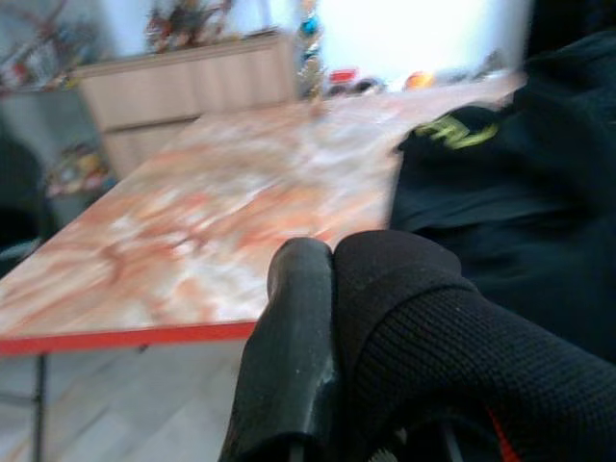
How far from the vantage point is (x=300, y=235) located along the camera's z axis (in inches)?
15.46

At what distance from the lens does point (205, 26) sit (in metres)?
1.23

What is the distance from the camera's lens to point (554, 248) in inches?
10.01

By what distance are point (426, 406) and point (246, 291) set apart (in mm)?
261

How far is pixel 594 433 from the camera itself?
65 millimetres

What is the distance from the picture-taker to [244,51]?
988 mm

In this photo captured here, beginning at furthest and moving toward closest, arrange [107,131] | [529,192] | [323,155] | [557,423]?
[107,131] → [323,155] → [529,192] → [557,423]

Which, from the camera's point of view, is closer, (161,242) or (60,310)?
(60,310)

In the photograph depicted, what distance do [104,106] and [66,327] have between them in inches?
36.18

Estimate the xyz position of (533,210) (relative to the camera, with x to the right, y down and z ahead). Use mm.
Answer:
(170, -16, 297)

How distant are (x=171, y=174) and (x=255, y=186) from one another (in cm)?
19.1

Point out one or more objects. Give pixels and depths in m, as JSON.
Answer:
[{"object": "held garment", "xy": [453, 337], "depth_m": 0.075}, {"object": "marble-patterned table", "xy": [221, 231], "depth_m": 0.428}]

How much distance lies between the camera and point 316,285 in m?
0.08

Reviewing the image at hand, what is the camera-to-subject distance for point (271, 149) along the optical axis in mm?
686

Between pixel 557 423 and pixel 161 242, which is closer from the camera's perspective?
pixel 557 423

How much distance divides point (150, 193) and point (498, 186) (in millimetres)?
465

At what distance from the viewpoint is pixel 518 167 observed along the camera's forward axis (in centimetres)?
32.6

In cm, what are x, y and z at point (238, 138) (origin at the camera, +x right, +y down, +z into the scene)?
(-15.0, -19.0, 79.3)
